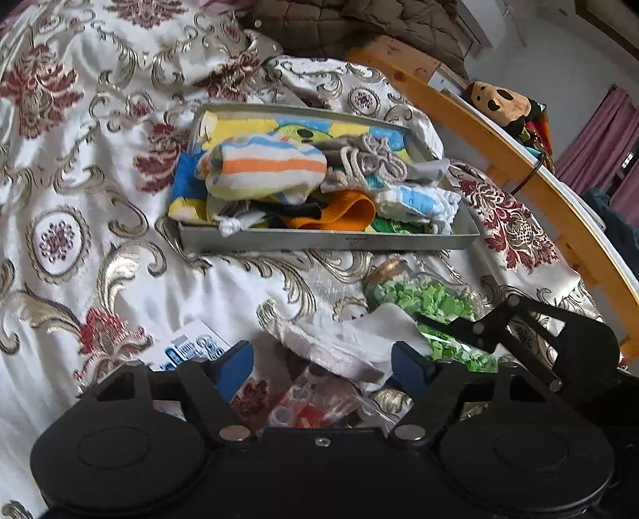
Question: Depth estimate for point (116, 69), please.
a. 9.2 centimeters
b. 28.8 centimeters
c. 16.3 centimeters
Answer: b. 28.8 centimeters

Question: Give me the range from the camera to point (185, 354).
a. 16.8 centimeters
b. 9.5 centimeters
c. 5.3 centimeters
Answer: a. 16.8 centimeters

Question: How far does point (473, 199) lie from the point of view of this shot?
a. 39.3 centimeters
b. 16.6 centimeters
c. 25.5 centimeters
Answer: a. 39.3 centimeters

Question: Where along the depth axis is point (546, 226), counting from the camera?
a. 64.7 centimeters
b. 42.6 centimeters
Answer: b. 42.6 centimeters

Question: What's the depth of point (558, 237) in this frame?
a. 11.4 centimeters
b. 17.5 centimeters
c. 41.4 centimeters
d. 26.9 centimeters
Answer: c. 41.4 centimeters

